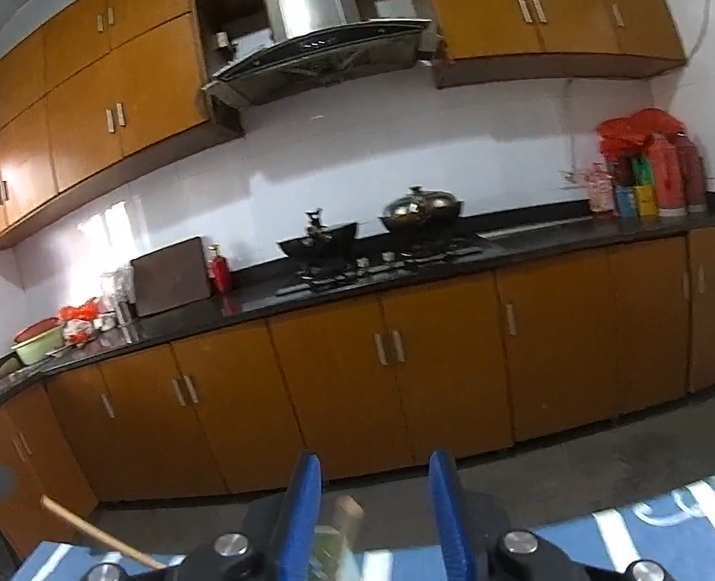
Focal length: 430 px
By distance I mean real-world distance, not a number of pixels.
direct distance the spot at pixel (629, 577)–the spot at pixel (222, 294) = 76.7 inches
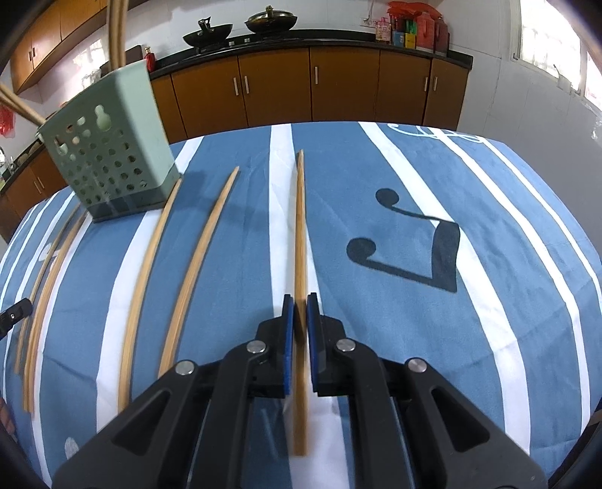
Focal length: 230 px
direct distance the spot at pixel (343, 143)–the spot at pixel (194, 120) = 47.7 inches
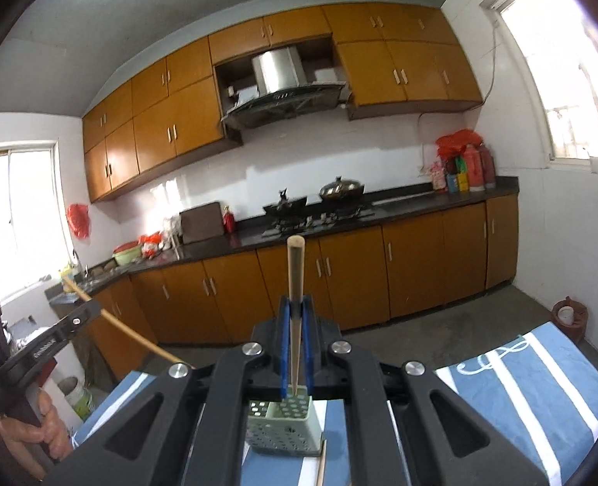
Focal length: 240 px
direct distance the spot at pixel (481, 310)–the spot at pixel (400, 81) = 66.7 inches
